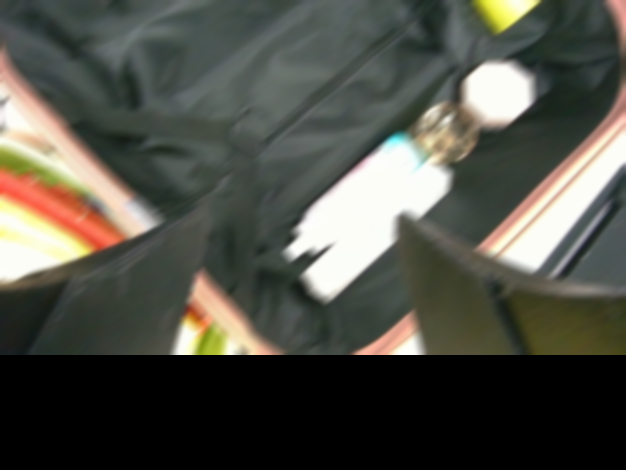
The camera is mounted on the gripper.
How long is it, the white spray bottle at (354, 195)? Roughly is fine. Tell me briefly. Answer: The physical length of the white spray bottle at (354, 195) comes to roughly 6 inches.
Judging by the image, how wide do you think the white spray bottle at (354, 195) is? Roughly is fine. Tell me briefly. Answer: The width of the white spray bottle at (354, 195) is 2 inches.
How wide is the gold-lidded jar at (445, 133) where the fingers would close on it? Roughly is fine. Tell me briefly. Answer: Side to side, the width of the gold-lidded jar at (445, 133) is about 2 inches.
